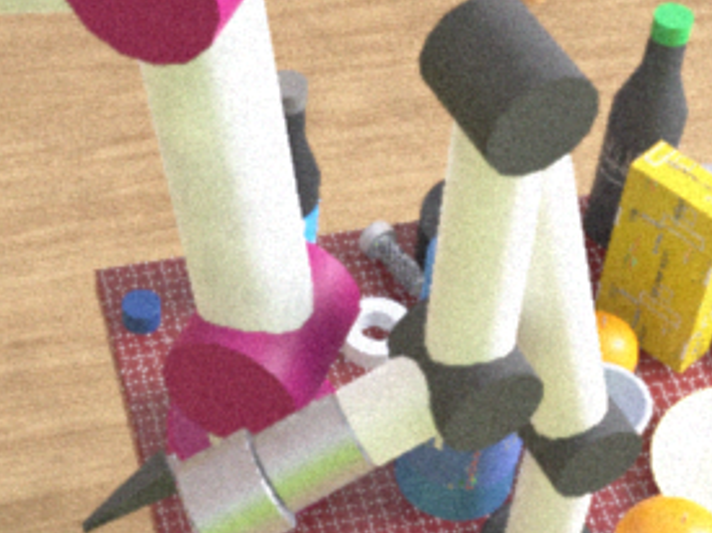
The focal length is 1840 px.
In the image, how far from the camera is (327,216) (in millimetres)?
2495

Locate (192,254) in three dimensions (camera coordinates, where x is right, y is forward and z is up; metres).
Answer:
(-0.107, 1.203, 0.008)

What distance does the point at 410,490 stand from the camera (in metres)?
1.36

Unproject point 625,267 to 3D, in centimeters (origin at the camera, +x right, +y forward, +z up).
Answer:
(20.8, 145.3, -0.1)

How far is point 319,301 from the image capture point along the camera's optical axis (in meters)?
1.27

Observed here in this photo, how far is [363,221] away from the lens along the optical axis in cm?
249.3

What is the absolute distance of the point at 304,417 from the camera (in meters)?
1.05

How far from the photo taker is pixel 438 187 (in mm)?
1527

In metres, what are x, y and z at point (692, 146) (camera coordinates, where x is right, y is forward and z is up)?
(0.472, 2.640, 0.170)

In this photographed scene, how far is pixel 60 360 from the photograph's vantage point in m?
2.29

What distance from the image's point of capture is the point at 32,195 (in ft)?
8.14

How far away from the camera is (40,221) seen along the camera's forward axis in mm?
2448
